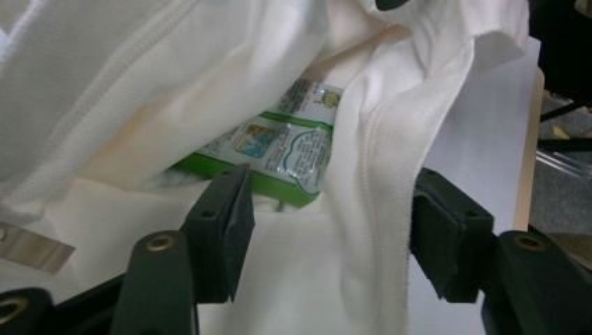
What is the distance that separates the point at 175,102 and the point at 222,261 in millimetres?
109

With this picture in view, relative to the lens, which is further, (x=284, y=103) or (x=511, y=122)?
(x=511, y=122)

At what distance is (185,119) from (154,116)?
0.01 meters

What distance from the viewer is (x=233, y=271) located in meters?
0.08

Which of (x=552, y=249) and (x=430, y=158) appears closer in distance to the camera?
(x=552, y=249)

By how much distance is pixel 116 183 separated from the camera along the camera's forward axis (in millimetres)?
168

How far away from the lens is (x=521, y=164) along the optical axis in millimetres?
283

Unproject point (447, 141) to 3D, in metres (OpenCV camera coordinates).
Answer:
(0.139, -0.024, 0.277)

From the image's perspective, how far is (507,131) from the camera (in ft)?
0.98

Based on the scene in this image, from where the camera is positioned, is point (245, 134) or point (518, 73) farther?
point (518, 73)

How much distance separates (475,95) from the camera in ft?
1.02

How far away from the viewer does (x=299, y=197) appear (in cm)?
19.6

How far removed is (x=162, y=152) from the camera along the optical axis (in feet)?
0.53

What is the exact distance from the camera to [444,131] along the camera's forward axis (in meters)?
0.28

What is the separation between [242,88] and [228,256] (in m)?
0.11

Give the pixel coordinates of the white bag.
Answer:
[105,84]

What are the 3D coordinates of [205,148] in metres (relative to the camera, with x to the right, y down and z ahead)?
(-0.059, -0.013, 0.199)

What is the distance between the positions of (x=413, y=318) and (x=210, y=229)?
0.594ft
